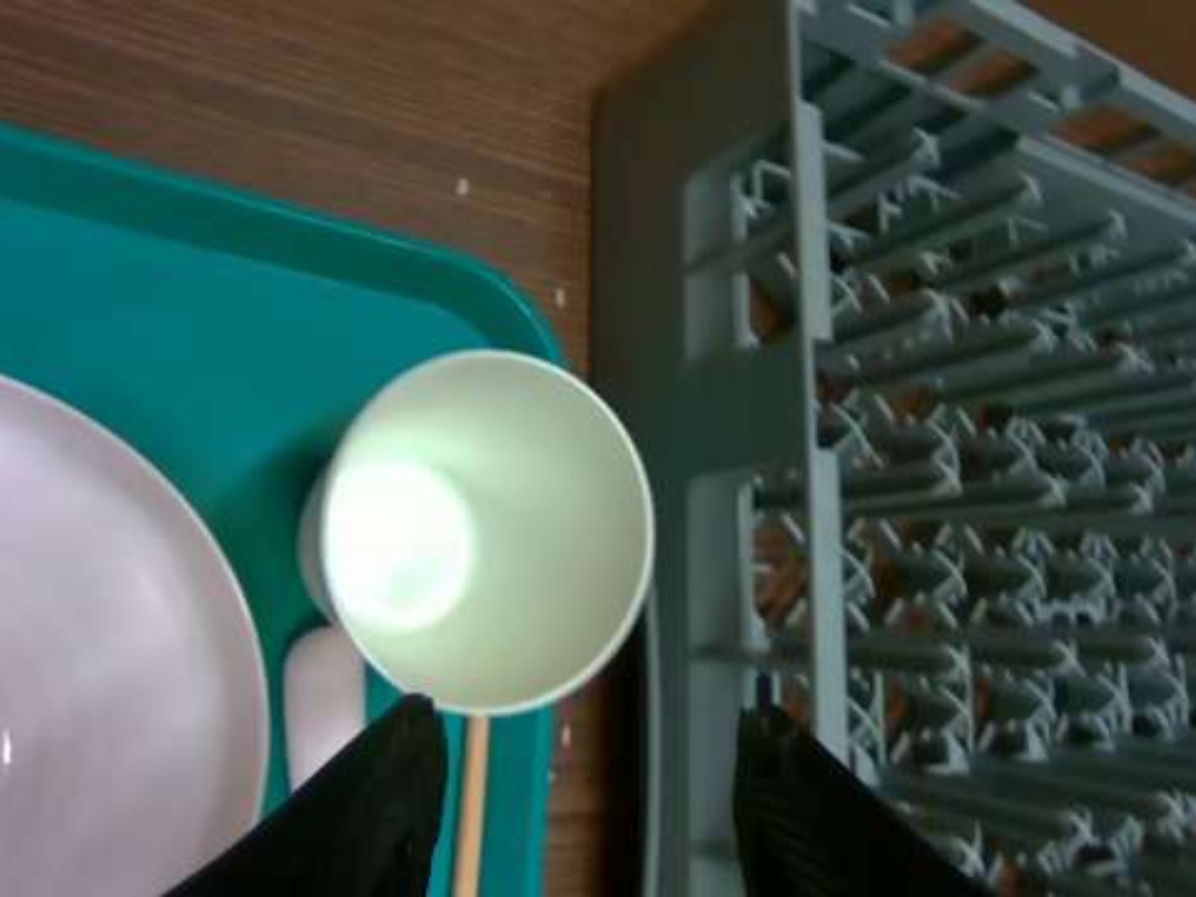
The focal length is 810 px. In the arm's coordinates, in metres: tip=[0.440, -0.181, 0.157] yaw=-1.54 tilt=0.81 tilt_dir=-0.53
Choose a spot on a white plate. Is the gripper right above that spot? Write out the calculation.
White plate: at (33, 711)
Where the gripper would land: (322, 664)
Error right in the picture: about -0.067 m
Error up in the picture: about -0.011 m
Picture right, in the arm's axes = (cos(yaw), sin(yaw)) = (cos(-1.54), sin(-1.54)) = (0.031, -1.000)
Picture up, in the arm's axes = (-sin(yaw), cos(yaw)) = (1.000, 0.031)
Move = error right * picture right + error up * picture up = -0.067 * (0.031, -1.000) + (-0.011) * (1.000, 0.031) = (-0.013, 0.067) m
New position = tip + move = (0.440, -0.181) + (-0.013, 0.067) = (0.427, -0.114) m
Distance to move = sqrt((-0.013)^2 + 0.067^2) = 0.068 m
Lined up (within 0.02 m)? 0.068 >= 0.02, so no
